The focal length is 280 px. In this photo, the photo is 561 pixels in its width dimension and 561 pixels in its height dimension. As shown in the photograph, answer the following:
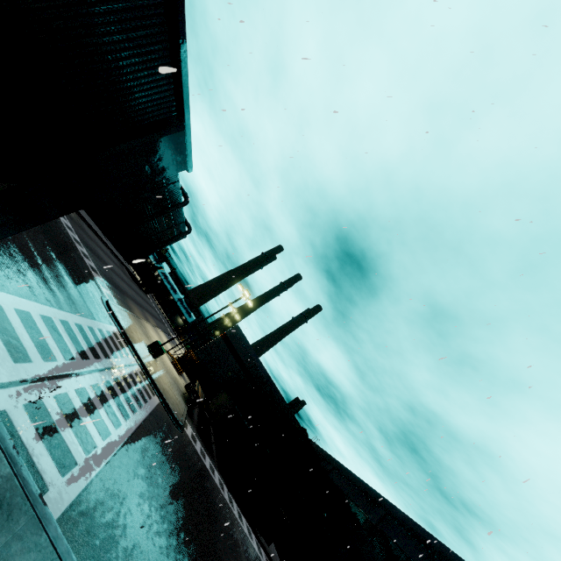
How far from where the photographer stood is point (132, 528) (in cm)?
765

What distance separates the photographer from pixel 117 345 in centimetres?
1694

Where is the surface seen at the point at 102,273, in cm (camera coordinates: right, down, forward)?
(-1686, -62, 2664)

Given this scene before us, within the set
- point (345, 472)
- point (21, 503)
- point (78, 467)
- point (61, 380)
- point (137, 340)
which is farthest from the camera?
point (345, 472)

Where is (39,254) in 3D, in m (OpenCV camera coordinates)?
(-11.29, -1.21, 13.16)

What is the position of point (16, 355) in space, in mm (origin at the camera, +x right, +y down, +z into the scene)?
(-6757, 1916, 7172)

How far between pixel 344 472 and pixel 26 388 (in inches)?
1426

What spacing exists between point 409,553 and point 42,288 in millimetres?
29971

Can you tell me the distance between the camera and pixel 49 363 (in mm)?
8461

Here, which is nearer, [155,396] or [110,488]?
[110,488]

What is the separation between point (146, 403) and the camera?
15.7m

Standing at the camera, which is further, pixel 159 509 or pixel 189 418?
pixel 189 418

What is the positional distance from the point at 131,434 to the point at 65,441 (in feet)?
15.6

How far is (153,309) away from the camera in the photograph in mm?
63094

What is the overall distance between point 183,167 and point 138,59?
70.3 inches

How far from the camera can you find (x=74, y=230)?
25906 millimetres

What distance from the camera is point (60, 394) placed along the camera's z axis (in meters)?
8.06

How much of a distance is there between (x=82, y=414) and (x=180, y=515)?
6.19 meters

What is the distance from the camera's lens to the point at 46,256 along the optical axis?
1398cm

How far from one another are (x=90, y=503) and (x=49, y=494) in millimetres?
1402

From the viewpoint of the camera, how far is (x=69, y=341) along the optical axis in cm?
1074

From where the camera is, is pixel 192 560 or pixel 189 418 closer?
pixel 192 560

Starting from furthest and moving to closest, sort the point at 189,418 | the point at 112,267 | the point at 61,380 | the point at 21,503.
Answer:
1. the point at 112,267
2. the point at 189,418
3. the point at 61,380
4. the point at 21,503
